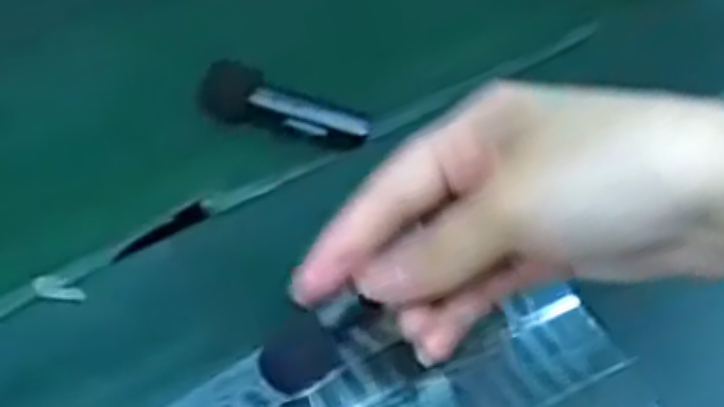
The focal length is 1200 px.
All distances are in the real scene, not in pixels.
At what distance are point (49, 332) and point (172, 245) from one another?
5.2 centimetres

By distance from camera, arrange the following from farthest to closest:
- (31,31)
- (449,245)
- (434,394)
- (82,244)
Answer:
(31,31)
(82,244)
(434,394)
(449,245)

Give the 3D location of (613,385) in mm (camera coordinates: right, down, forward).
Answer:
(79, 57, 381)

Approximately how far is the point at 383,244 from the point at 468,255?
0.099 ft

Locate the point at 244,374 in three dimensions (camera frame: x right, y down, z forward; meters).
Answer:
(-0.036, 0.052, 0.364)

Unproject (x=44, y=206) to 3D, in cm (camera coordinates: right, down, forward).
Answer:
(-11.7, 0.1, 43.5)

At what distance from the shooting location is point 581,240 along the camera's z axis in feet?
1.020

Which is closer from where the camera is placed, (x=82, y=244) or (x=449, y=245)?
(x=449, y=245)

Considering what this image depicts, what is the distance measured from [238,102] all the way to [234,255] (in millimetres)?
76

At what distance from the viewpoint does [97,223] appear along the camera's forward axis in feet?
1.385

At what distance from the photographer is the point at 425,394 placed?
1.203 feet

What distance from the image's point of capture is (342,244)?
339 mm

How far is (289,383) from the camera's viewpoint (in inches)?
14.21

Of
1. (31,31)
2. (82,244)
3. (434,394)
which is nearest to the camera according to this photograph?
(434,394)

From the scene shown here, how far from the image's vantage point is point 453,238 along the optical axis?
322 millimetres

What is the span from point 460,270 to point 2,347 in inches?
5.85

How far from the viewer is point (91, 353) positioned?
36.8 cm

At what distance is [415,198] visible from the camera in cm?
34.1

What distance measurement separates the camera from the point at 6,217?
0.431 meters

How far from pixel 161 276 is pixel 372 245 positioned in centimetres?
8.6

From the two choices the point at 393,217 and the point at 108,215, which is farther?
the point at 108,215
